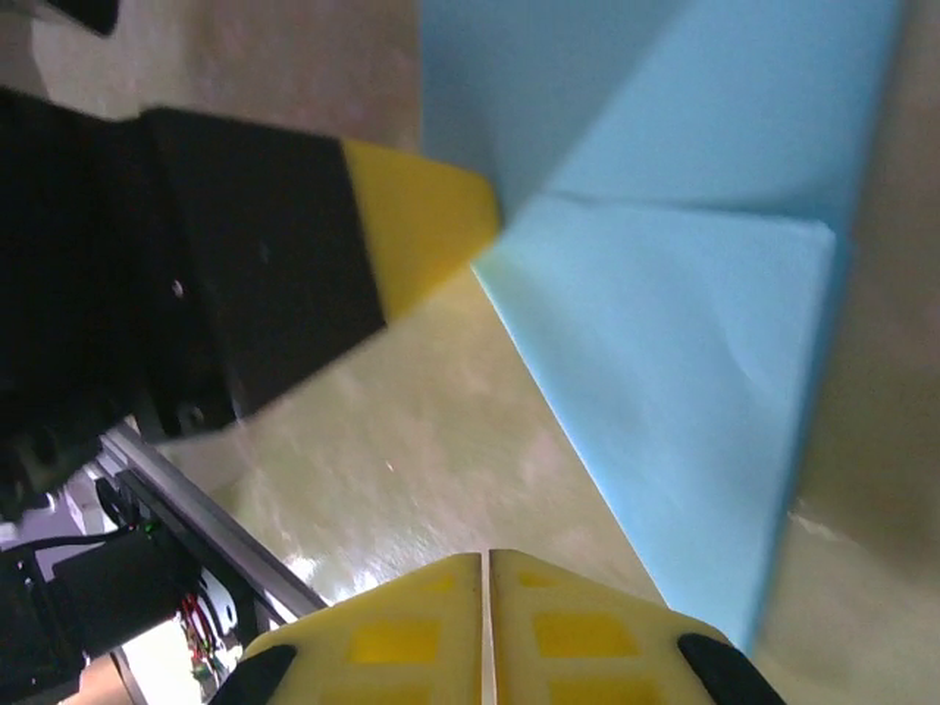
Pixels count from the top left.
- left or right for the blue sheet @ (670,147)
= right
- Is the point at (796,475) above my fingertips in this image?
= yes
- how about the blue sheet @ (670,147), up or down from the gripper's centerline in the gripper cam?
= up
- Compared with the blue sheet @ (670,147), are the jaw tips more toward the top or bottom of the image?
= bottom
